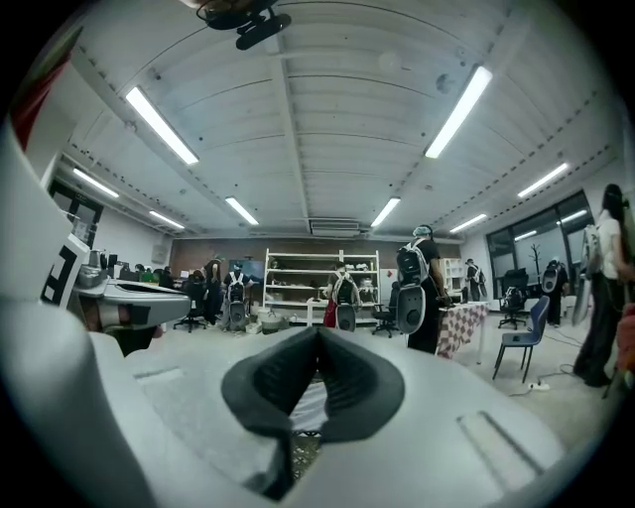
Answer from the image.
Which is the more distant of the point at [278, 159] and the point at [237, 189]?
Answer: the point at [237, 189]
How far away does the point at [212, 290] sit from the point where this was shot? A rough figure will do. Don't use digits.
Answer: two hundred ninety centimetres
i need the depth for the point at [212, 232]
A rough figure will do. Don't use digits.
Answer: four hundred sixty-eight centimetres
